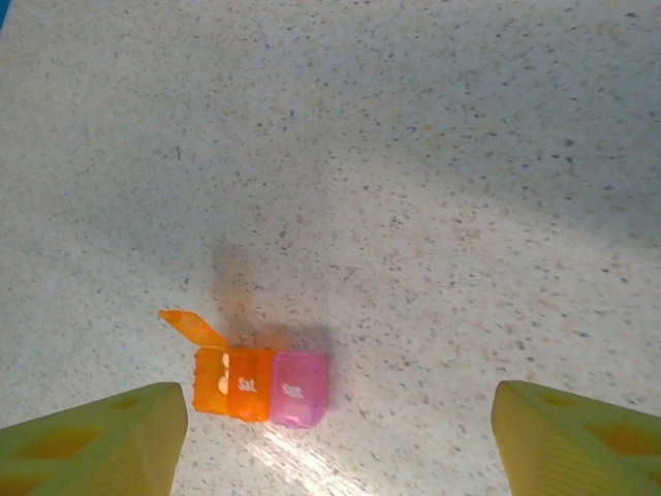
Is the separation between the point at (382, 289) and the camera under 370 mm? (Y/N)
Y
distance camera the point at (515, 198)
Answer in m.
0.21 m
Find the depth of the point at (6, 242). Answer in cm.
40 cm
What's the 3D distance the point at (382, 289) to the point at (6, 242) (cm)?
39 cm
